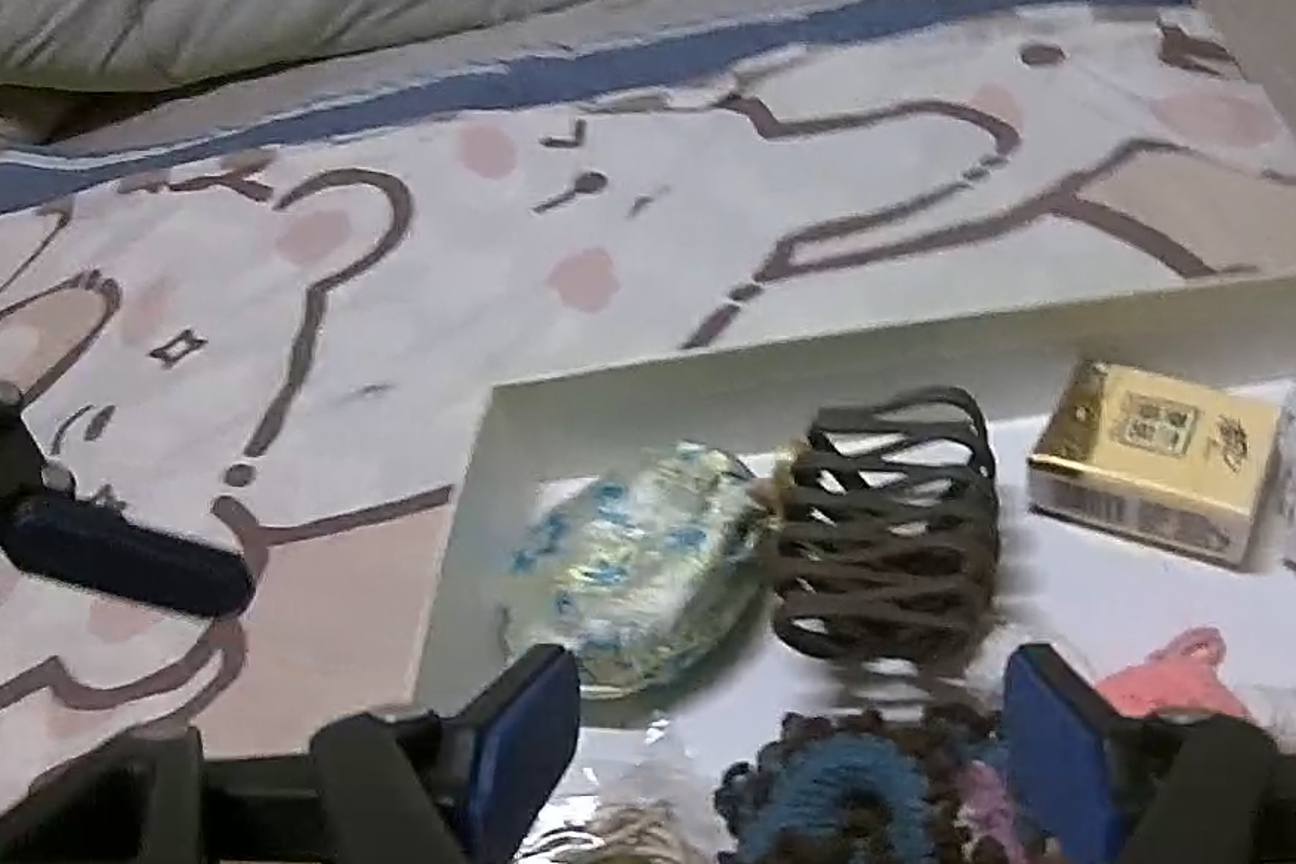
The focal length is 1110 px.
Q1. Does moving the floral pouch to where the cartoon-print cloth seen at (364, 314) is mean moving it farther from the camera or closer to the camera?
A1. farther

Q2. Which direction, right or left, gets the yellow box seen at (1156, 462) over to the shallow white tray seen at (630, 403)?
A2. left

Q3. Tell me whether the shallow white tray seen at (630, 403) needs to go down or up in the image to reach the dark lattice hair clip.
A3. down

